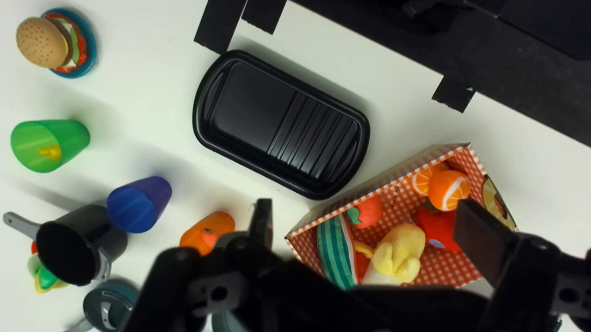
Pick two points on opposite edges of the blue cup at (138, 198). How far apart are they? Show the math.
Real span ~ 7.5 cm
Edges: (132, 182), (150, 228)
Span in the image = sqrt((150 - 132)**2 + (228 - 182)**2) = 49 px
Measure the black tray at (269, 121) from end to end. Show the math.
Real span ~ 25.8 cm
Edges: (199, 86), (359, 166)
Span in the image = sqrt((359 - 199)**2 + (166 - 86)**2) = 179 px
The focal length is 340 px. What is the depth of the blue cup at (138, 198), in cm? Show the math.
Depth = focal length * real span / span in the image = 340 * 7.5 / 49 = 52.0 cm
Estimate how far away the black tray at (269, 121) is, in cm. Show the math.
Depth = focal length * real span / span in the image = 340 * 25.8 / 179 = 49.0 cm
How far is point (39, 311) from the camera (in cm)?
71.8
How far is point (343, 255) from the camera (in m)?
0.480
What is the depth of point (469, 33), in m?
1.003
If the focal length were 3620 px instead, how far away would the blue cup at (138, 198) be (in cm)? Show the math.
Depth = focal length * real span / span in the image = 3620 * 7.5 / 49 = 554.1 cm
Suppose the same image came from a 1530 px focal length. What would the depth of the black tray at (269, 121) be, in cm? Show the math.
Depth = focal length * real span / span in the image = 1530 * 25.8 / 179 = 220.5 cm
